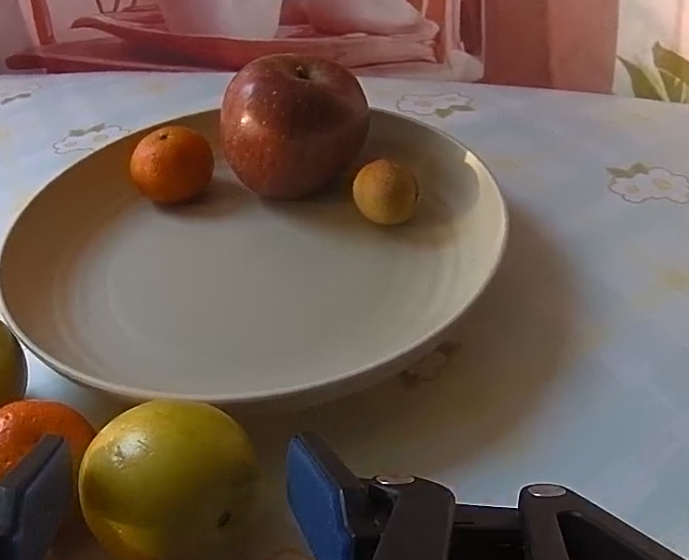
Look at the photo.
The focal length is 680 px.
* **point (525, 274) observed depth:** 26.8 centimeters
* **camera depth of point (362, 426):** 21.4 centimeters
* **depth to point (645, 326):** 24.0 centimeters
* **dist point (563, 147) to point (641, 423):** 18.1 centimeters
